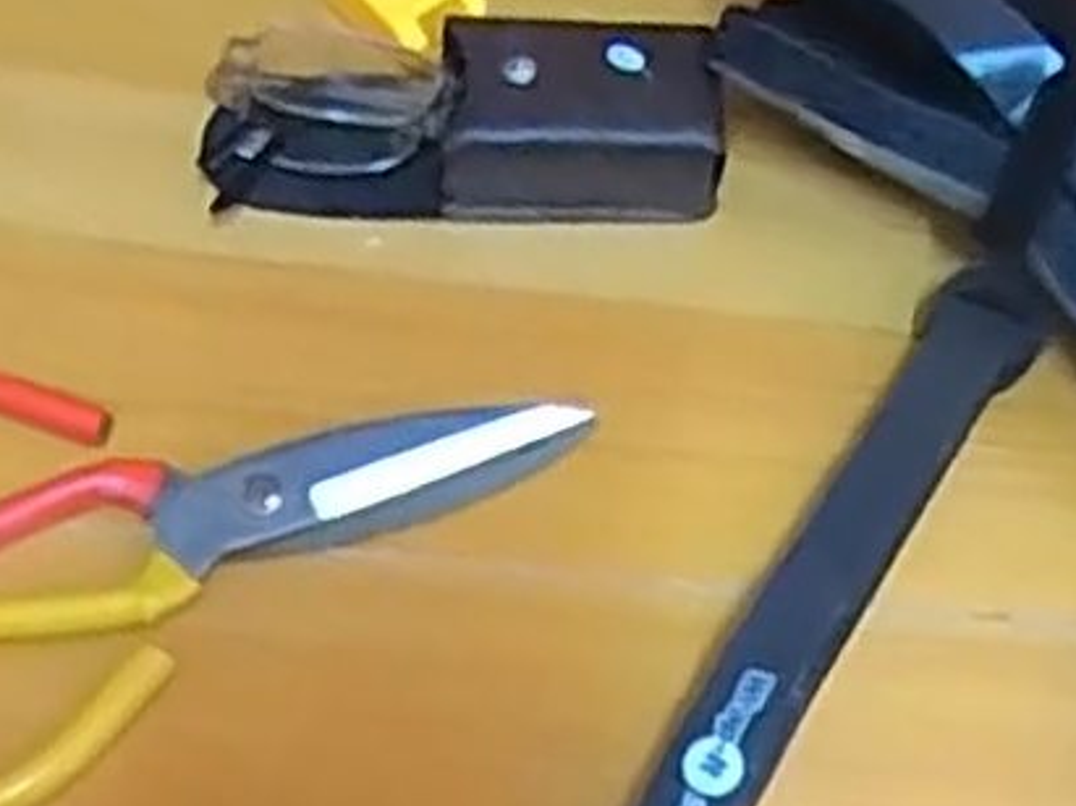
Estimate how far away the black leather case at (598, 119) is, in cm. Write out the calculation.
Endpoints: (442, 123), (725, 123)
Real size: about 7.7 cm
Size in the image = 725 - 442 = 283 px
Focal length: about 1770 px
Distance = focal length * real size / size in the image = 1770 * 7.7 / 283 = 48.2 cm
